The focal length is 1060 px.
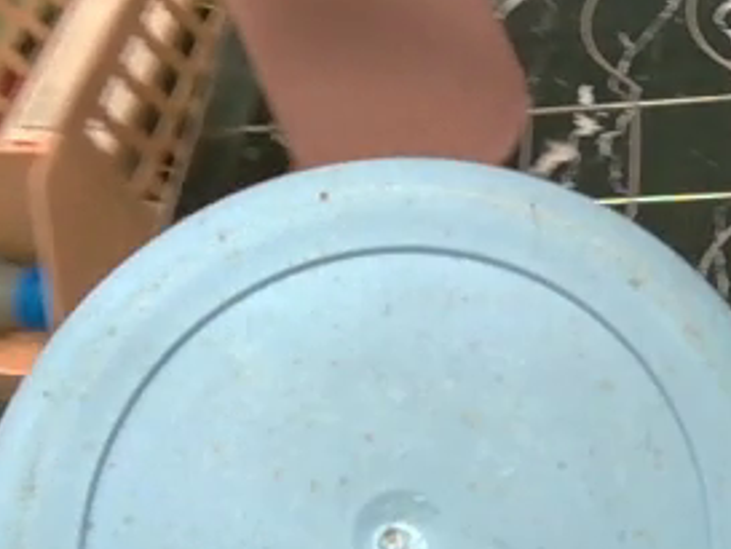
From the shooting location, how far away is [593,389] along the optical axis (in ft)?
0.255

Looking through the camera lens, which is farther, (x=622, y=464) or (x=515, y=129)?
(x=515, y=129)

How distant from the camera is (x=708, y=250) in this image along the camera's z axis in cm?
36.7

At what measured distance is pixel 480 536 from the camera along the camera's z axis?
0.075 m

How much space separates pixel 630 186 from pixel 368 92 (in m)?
0.127

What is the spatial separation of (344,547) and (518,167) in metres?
0.351

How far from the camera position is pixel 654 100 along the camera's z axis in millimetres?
412

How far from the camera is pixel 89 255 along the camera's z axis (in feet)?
1.270

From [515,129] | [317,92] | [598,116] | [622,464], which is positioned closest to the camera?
[622,464]

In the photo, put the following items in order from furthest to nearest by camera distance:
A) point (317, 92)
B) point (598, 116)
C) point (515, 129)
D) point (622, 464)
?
point (598, 116) → point (515, 129) → point (317, 92) → point (622, 464)

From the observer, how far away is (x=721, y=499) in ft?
0.246

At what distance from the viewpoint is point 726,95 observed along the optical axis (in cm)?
40.2

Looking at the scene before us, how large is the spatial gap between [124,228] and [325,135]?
106 millimetres

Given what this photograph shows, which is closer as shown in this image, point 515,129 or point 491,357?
point 491,357

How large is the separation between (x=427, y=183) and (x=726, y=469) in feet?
0.105

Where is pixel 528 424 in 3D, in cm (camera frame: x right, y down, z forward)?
(1.2, 1.1, 7.7)

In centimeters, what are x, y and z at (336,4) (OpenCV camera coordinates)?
(-0.7, -7.4, 29.2)

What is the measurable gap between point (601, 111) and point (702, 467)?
35.8 cm

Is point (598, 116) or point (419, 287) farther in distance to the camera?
point (598, 116)

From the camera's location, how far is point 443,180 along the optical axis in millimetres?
84

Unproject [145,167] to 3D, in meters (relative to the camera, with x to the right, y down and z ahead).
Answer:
(-0.083, -0.041, 0.418)

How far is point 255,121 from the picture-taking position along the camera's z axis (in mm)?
474

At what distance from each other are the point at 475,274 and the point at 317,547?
0.076 feet
